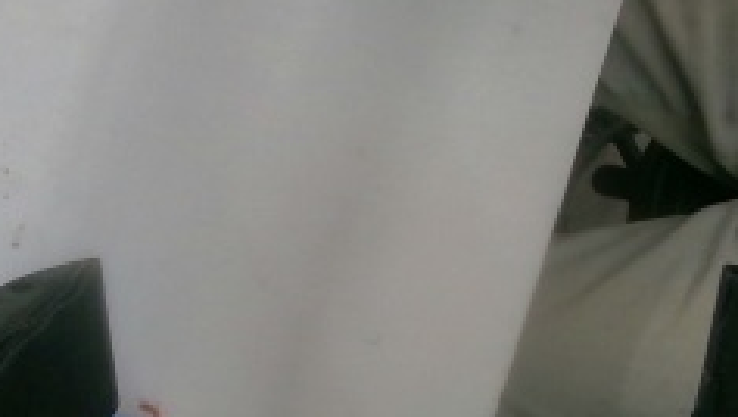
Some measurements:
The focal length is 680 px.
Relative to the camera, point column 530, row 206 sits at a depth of 29.5 centimeters.
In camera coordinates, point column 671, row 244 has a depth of 45.7 centimeters.
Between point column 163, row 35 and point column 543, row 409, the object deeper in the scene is point column 543, row 409.
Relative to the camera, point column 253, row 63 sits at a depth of 29.1 centimeters.
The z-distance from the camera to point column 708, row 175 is 51.6 centimeters.
